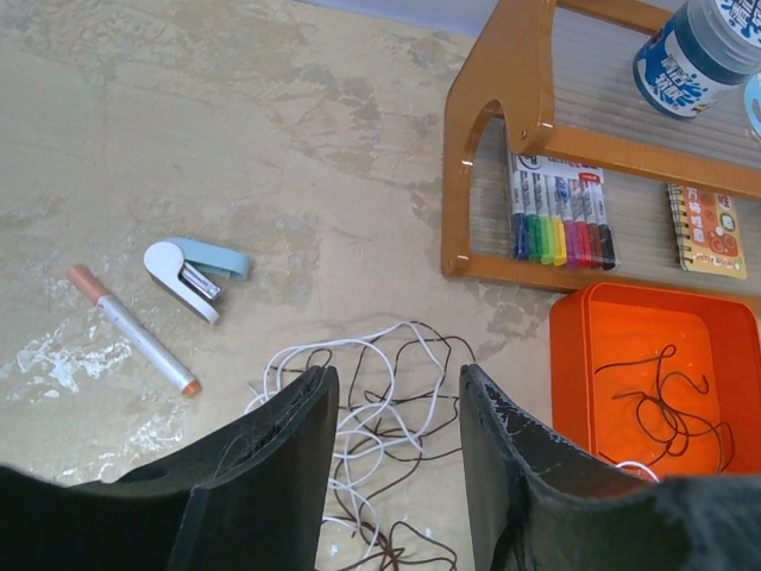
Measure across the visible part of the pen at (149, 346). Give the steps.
Real span ≈ 12.6 cm
Edges: (71, 267), (196, 394)
Span in pixels = √((196 - 71)² + (394 - 267)²) = 178 px
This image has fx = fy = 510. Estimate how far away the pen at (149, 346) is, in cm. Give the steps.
Depth = focal length · real span / span in pixels = 510 · 12.6 / 178 = 36.1 cm
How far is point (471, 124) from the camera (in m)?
0.418
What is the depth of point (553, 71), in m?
0.313
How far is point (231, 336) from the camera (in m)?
0.384
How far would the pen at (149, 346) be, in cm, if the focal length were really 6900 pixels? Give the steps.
Depth = focal length · real span / span in pixels = 6900 · 12.6 / 178 = 488.4 cm
